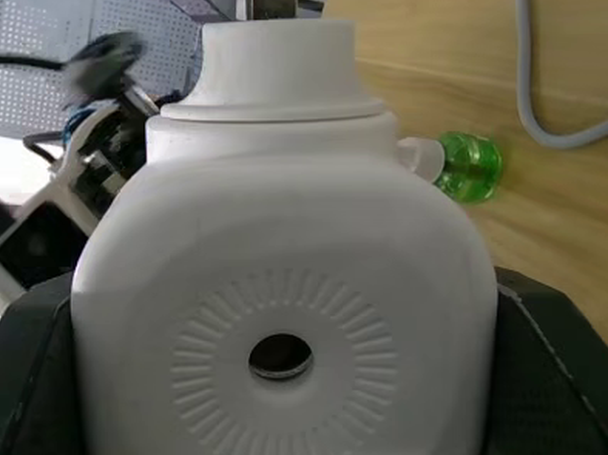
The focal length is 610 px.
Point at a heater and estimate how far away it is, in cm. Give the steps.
Location: (281, 340)
Edge pixels: (75, 278), (496, 291)
Size in the image = sqrt((496 - 75)**2 + (291 - 278)**2) = 421 px
True size ~ 5.4 cm
Distance = focal length * true size / size in the image = 610 * 5.4 / 421 = 7.8 cm
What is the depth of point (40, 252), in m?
0.245
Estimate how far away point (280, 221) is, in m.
0.073
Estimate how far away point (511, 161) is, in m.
0.362
